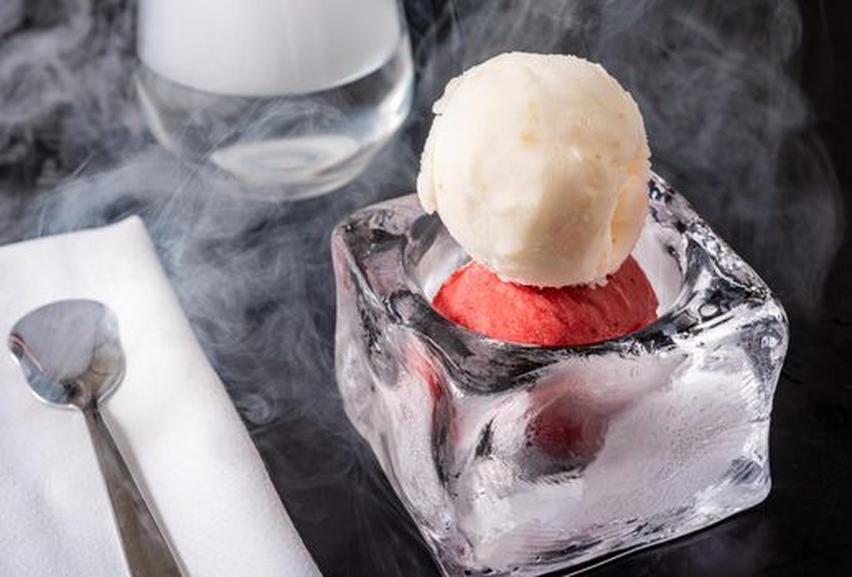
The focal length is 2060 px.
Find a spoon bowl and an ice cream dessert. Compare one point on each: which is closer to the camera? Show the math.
Spoon bowl: pixel (70, 351), depth ≈ 52.8 cm
Ice cream dessert: pixel (539, 201), depth ≈ 45.4 cm
Depths: 45.4 < 52.8
Closer: ice cream dessert
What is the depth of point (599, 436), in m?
0.470
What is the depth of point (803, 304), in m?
0.570
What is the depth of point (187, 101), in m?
0.622
